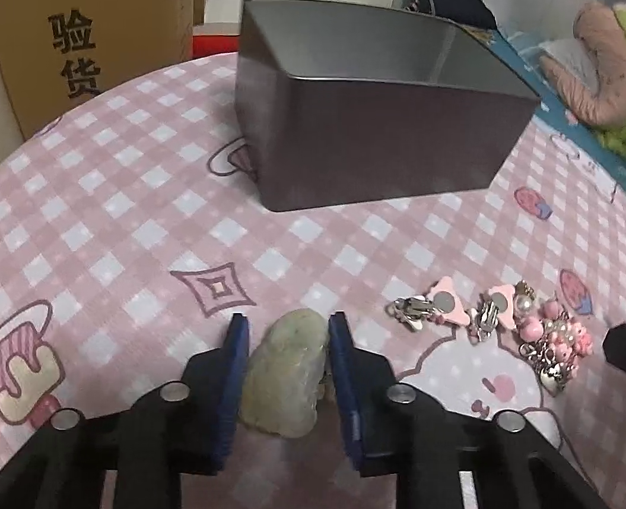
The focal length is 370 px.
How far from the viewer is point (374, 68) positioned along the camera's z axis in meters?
0.219

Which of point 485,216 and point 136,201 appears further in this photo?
point 485,216

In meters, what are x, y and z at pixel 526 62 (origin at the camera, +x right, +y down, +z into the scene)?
(0.964, -0.826, 1.261)

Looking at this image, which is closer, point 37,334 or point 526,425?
point 526,425

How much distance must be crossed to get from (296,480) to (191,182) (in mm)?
137

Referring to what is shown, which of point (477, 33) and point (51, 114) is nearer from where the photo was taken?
point (51, 114)

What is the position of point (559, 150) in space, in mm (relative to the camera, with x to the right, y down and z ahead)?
(224, -89, 266)

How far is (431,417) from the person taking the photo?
0.236 ft

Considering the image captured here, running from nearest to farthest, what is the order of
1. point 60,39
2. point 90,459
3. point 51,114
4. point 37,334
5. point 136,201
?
1. point 90,459
2. point 37,334
3. point 136,201
4. point 60,39
5. point 51,114

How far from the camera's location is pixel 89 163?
0.162 meters

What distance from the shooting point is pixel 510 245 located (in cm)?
18.5

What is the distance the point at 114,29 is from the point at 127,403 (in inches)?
30.02

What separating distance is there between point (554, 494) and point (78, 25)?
2.872ft

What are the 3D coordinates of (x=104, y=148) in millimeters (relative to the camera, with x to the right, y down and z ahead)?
(-113, -56, 169)

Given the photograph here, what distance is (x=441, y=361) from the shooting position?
0.140m

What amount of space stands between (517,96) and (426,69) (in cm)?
10.1

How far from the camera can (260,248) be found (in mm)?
154

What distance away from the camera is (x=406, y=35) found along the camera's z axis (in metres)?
0.201

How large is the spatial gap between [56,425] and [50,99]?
0.912m

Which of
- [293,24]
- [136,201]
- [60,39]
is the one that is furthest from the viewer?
[60,39]

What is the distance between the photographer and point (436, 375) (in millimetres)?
136

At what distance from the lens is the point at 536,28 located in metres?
1.346

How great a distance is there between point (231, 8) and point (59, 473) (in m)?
1.372
